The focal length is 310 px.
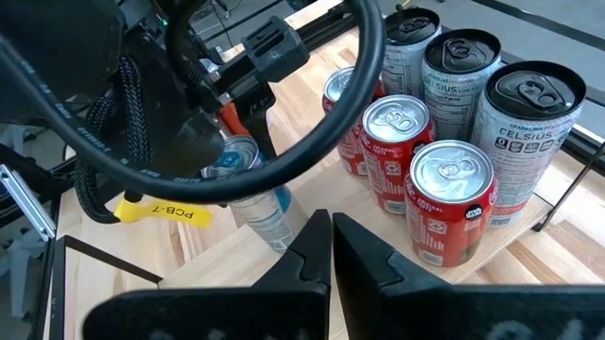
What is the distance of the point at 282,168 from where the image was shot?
0.09 meters

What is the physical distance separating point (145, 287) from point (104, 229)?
0.536ft

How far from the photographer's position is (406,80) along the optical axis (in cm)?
28.3

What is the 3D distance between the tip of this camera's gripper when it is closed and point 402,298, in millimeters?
59

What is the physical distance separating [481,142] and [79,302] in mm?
561

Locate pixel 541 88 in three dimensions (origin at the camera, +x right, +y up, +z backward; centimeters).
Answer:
(15.1, 5.3, -19.7)

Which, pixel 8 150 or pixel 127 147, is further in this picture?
pixel 8 150

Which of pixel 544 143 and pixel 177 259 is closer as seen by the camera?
pixel 544 143

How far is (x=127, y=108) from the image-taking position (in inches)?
5.68

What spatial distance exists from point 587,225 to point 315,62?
502 millimetres

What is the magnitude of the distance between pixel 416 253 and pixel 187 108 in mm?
249

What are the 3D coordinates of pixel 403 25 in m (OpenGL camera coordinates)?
(0.086, 0.132, -0.277)

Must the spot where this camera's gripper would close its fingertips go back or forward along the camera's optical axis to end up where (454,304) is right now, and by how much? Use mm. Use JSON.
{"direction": "back", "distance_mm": 73}

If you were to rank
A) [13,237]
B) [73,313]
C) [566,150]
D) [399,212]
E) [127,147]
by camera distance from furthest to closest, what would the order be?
[13,237] → [73,313] → [566,150] → [399,212] → [127,147]

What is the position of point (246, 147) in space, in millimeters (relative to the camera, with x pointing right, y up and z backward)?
(-51, 19, -255)

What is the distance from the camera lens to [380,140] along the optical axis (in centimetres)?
25.2

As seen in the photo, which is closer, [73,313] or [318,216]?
[318,216]

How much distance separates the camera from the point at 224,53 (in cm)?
75.8

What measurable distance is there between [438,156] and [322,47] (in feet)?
1.64

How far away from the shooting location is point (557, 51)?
159.1 cm

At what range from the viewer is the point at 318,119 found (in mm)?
529

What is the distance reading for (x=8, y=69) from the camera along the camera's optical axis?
0.09 metres

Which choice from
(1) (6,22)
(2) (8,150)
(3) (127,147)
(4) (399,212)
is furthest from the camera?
(2) (8,150)

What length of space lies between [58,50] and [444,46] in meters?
0.25

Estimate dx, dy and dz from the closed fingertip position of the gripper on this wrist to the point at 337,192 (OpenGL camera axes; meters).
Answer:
(0.025, -0.009, -0.273)

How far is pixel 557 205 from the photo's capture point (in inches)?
11.13

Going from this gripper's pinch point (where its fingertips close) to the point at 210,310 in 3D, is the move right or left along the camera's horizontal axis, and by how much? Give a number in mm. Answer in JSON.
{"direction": "left", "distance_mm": 22}
